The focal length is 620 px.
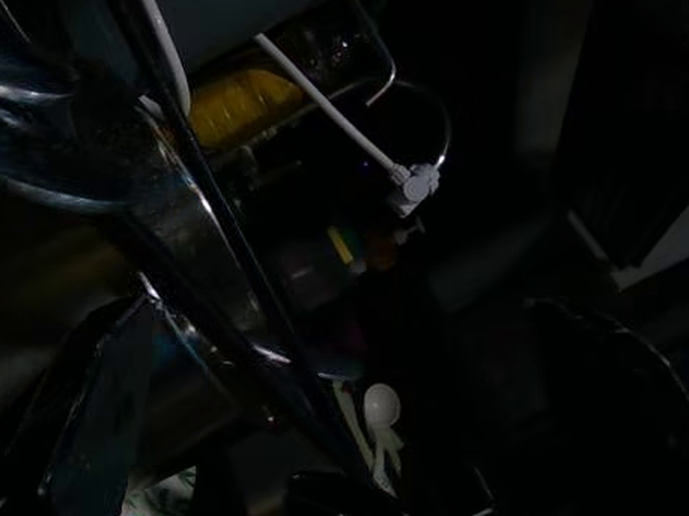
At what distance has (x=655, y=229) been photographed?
929mm

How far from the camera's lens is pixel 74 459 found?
7.0cm

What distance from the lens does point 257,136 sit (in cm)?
68.5

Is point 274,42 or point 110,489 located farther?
point 274,42

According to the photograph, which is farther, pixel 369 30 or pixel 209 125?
pixel 209 125

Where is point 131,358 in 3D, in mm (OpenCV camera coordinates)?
(-32, 15, 91)

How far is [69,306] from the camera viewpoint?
0.571ft

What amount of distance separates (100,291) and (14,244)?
0.095ft

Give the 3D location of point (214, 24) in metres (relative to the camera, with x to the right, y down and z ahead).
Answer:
(-0.107, -0.191, 0.489)

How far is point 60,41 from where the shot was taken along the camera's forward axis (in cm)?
43.7

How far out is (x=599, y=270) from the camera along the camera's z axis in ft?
3.880

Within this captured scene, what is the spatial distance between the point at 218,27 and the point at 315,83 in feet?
0.566

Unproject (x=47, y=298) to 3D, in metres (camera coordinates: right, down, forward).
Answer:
(-0.087, 0.012, 0.174)

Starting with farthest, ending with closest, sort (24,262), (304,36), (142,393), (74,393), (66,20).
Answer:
(304,36) > (66,20) > (24,262) > (142,393) > (74,393)

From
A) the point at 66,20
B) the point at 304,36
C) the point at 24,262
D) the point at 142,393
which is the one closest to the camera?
the point at 142,393

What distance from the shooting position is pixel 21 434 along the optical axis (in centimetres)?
7.0

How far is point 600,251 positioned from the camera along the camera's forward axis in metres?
1.145

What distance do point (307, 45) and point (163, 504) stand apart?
1.597 feet

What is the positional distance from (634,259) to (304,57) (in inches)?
27.55

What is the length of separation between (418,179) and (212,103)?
22.8 cm

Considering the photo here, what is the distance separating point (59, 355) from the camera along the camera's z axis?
0.267 feet
